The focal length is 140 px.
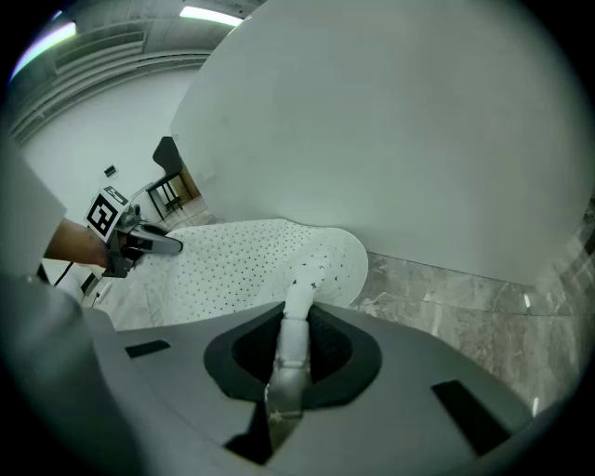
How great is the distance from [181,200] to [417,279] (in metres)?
2.617

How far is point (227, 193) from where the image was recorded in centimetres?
52.8

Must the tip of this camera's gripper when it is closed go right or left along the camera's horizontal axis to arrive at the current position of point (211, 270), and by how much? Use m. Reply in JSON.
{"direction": "left", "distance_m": 0.150}

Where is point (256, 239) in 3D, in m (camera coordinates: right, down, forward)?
(-0.090, 0.011, 0.288)

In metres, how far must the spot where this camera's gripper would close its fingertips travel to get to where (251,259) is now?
0.178

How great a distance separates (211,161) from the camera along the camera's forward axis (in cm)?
44.2

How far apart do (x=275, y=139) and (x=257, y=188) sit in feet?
0.568

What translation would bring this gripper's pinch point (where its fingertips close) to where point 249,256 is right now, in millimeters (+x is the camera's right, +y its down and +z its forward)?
(-89, -10, 159)

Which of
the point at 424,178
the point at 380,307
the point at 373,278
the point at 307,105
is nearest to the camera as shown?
the point at 424,178

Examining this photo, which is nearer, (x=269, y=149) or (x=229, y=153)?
(x=269, y=149)

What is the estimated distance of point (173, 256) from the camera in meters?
0.226

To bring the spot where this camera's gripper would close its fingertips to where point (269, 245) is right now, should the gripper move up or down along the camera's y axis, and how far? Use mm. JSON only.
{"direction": "up", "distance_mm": 28}

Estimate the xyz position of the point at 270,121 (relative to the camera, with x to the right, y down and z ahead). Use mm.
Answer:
(-59, -231, 241)

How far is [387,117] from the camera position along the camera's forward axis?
145 millimetres

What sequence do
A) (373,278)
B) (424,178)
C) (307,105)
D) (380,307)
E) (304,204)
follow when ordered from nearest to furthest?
(424,178) < (307,105) < (380,307) < (373,278) < (304,204)

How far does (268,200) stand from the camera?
0.418 m

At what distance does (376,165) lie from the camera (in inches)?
7.92

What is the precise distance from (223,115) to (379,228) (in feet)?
1.557

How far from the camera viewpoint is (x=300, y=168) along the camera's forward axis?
286 mm

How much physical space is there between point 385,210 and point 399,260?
5.64 inches

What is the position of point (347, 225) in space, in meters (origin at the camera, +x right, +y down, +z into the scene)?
(0.114, -0.021, 0.322)

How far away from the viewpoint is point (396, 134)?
15.4 cm

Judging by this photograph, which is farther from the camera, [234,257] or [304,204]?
[304,204]

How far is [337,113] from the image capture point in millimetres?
177

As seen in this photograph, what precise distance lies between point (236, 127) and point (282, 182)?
0.188m

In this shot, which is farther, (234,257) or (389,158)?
(234,257)

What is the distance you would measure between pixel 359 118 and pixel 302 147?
118 mm
